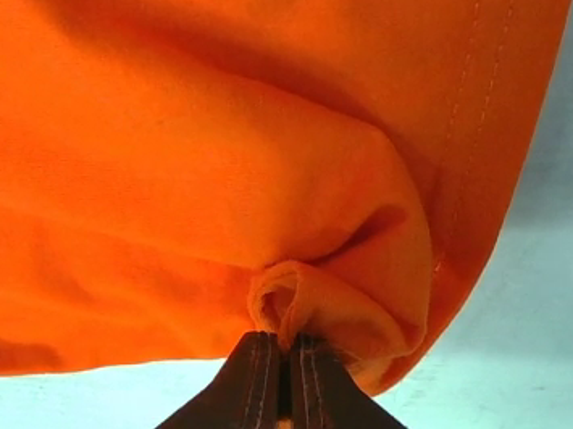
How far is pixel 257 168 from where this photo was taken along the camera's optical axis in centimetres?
13.8

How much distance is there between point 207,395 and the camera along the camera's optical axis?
0.325ft

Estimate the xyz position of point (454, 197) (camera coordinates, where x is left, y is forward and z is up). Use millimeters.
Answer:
(-40, 151, 4)

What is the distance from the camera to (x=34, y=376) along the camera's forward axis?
0.224 m

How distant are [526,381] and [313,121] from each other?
0.116m

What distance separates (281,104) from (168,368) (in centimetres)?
11.5

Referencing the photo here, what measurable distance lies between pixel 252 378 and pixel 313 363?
0.014m

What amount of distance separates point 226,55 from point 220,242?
4.4 centimetres

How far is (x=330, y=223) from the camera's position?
0.144 metres

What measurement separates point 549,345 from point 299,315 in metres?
0.092

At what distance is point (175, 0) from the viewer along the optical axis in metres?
0.130

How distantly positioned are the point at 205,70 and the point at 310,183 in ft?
0.106

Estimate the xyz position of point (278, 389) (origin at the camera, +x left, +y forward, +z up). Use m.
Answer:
(0.001, 0.117, -0.033)

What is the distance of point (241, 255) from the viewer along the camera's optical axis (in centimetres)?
15.4

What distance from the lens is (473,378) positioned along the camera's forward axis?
196 mm

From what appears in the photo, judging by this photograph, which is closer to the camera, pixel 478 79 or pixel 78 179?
pixel 478 79

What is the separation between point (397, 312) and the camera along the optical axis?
14.5cm

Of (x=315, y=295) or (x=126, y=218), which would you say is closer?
(x=315, y=295)

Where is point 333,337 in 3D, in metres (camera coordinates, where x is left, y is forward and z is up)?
(-0.010, 0.139, -0.027)

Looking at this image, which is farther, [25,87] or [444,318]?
[444,318]

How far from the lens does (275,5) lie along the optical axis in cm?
12.8
